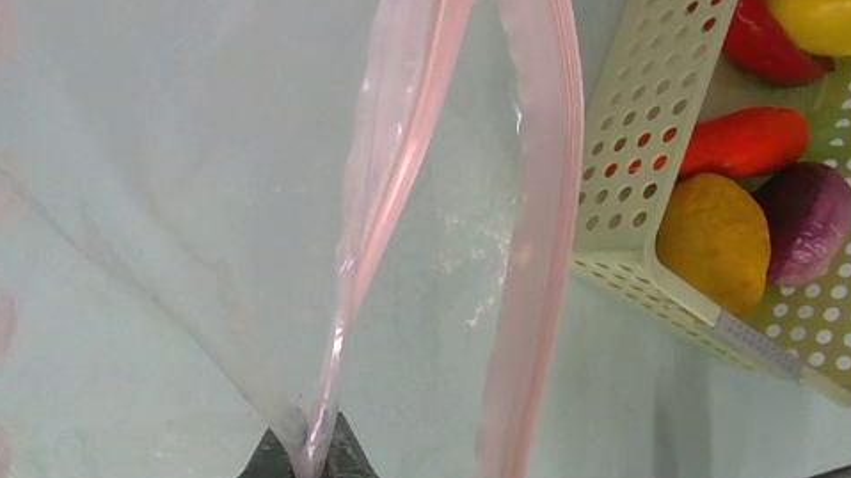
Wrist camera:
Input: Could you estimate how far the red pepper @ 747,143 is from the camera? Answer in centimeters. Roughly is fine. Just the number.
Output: 44
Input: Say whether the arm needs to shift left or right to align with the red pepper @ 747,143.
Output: right
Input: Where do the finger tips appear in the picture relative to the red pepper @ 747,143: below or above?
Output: below
